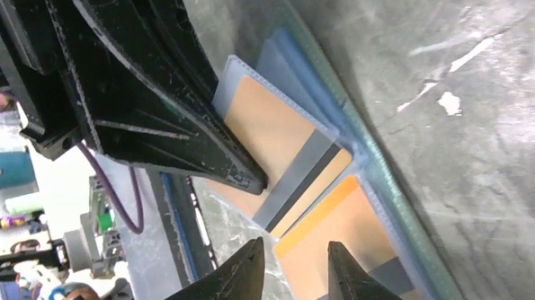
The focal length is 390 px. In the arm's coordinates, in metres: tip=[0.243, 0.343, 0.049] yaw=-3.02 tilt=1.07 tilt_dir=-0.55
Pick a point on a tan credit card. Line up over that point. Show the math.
Tan credit card: pixel (300, 158)
Going straight down, the gripper lands at: (346, 233)
Error right in the picture ≈ -0.022 m
Error up in the picture ≈ 0.030 m
Picture right, in the arm's axes = (cos(yaw), sin(yaw)) = (cos(-3.02), sin(-3.02)) = (-0.993, -0.121)
Picture up, in the arm's axes = (-sin(yaw), cos(yaw)) = (0.121, -0.993)
Move = error right × picture right + error up × picture up = -0.022 × (-0.993, -0.121) + 0.030 × (0.121, -0.993) = (0.025, -0.027) m
New position = tip + move = (0.243, 0.343) + (0.025, -0.027) = (0.268, 0.316) m
Length of the move = √(0.025² + (-0.027)²) = 0.037 m
Lined up to begin with (within 0.02 m)? 0.037 ≥ 0.02, so no
